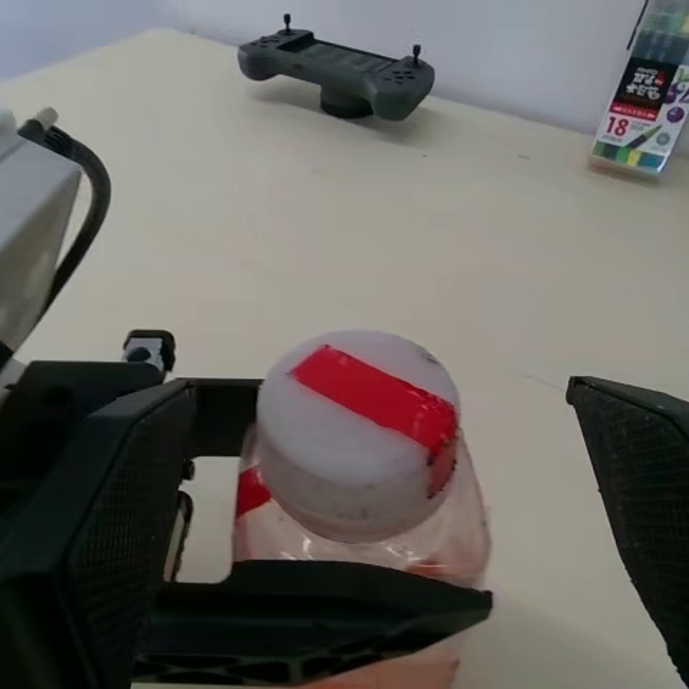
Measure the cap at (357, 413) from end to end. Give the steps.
True size: about 3.7 cm
Edge pixels: (351, 542), (361, 331)
Size in pixels = sqrt((361 - 351)^2 + (542 - 331)^2) = 211 px
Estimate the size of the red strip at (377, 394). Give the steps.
True size: about 2.9 cm
Edge pixels: (309, 357), (454, 436)
Size in pixels = sqrt((454 - 309)^2 + (436 - 357)^2) = 165 px
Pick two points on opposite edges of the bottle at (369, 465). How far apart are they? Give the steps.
True size: about 4.1 cm
Edge pixels: (358, 562), (385, 333)
Size in pixels = sqrt((385 - 358)^2 + (562 - 333)^2) = 231 px
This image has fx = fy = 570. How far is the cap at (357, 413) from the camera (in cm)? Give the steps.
Distance = focal length * true size / size in pixels = 570 * 3.7 / 211 = 10.0 cm
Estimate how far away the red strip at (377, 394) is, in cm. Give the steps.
Distance = focal length * true size / size in pixels = 570 * 2.9 / 165 = 10.0 cm
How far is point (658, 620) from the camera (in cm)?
7.7
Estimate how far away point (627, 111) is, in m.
0.51
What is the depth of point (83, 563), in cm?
6.0
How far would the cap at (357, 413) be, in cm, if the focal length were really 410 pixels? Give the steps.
Distance = focal length * true size / size in pixels = 410 * 3.7 / 211 = 7.2 cm
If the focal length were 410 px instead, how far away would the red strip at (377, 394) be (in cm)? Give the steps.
Distance = focal length * true size / size in pixels = 410 * 2.9 / 165 = 7.2 cm
